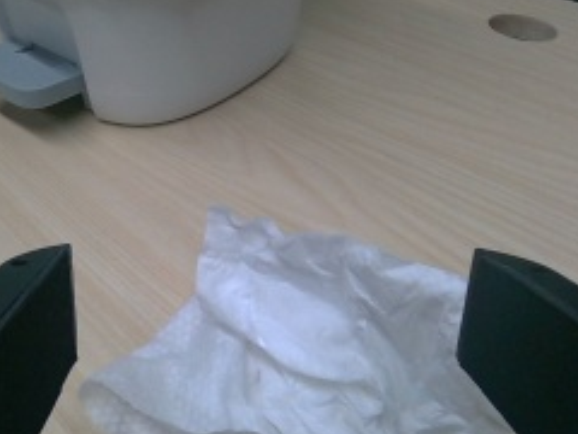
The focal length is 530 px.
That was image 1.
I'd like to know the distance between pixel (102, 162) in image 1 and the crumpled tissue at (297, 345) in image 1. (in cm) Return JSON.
{"answer_cm": 15.7}
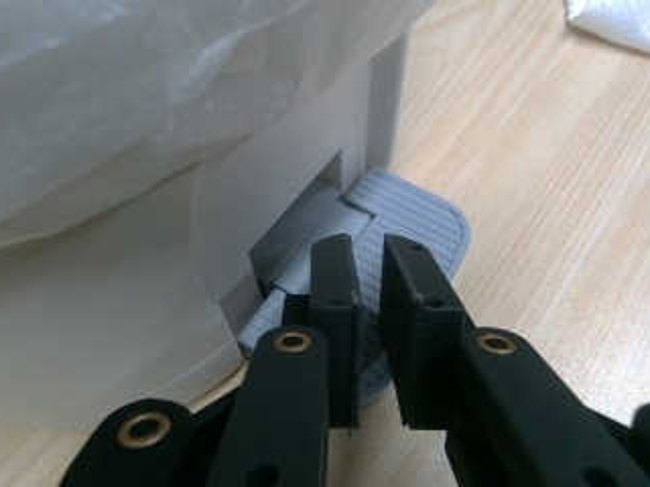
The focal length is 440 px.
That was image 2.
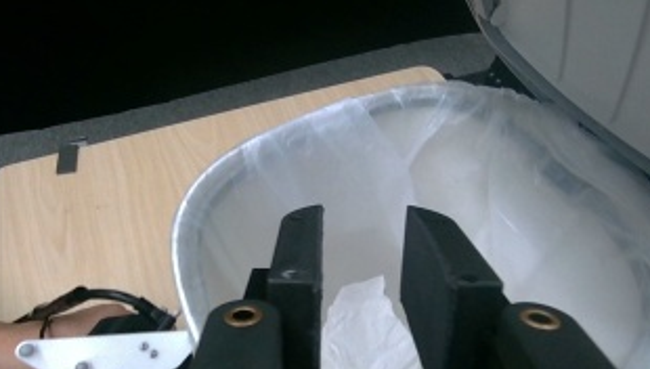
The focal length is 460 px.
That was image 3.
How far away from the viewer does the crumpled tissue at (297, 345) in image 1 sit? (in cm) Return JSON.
{"answer_cm": 16.4}
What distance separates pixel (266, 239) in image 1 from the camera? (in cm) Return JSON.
{"answer_cm": 17.2}
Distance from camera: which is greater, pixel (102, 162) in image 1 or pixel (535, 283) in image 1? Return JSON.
{"answer": "pixel (102, 162) in image 1"}
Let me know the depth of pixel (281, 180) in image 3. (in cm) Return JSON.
{"answer_cm": 23.6}
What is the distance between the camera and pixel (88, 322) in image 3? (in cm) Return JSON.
{"answer_cm": 32.1}
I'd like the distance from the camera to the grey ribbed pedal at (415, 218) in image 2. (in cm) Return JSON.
{"answer_cm": 11.6}
